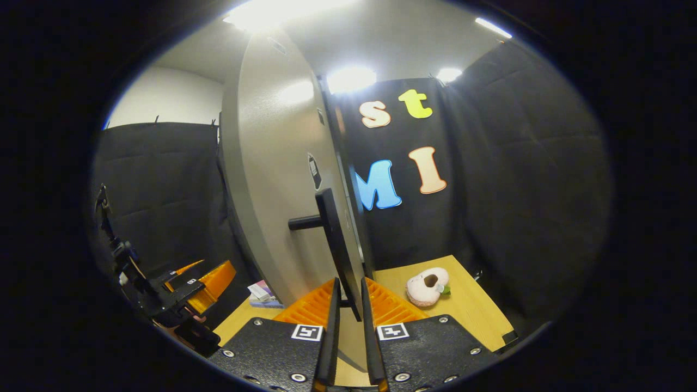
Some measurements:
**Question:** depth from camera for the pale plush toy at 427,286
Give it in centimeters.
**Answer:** Around 55.9 cm.

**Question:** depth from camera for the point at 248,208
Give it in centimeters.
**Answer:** Around 8.8 cm.

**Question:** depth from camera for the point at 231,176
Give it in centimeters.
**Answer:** Around 8.3 cm.

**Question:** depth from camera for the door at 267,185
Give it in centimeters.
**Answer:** Around 10.6 cm.

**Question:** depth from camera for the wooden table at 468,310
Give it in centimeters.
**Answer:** Around 41.2 cm.

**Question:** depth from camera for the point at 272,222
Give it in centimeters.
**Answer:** Around 10.4 cm.

